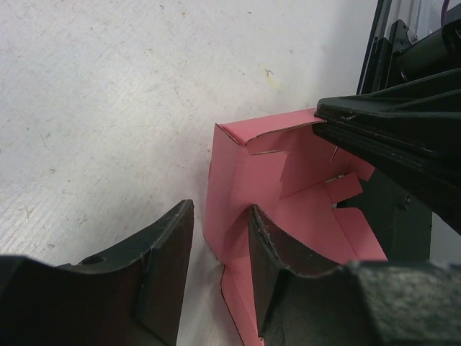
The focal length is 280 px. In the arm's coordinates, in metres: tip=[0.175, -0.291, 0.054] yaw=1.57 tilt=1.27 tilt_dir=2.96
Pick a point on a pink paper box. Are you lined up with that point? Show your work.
Pink paper box: pixel (271, 163)
Going straight down, the gripper lands at: (191, 220)
Error right in the image ≈ 0.017 m
Error up in the image ≈ 0.022 m
Image right, in the arm's axes = (cos(yaw), sin(yaw)) = (cos(1.57), sin(1.57)) = (0.001, 1.000)
Image up, in the arm's axes = (-sin(yaw), cos(yaw)) = (-1.000, 0.001)
Move = error right × image right + error up × image up = 0.017 × (0.001, 1.000) + 0.022 × (-1.000, 0.001) = (-0.022, 0.017) m
New position = tip + move = (0.175, -0.291) + (-0.022, 0.017) = (0.153, -0.274) m
Distance to move = √((-0.022)² + 0.017²) = 0.028 m
Lined up (within 0.02 m)? 0.028 ≥ 0.02, so no
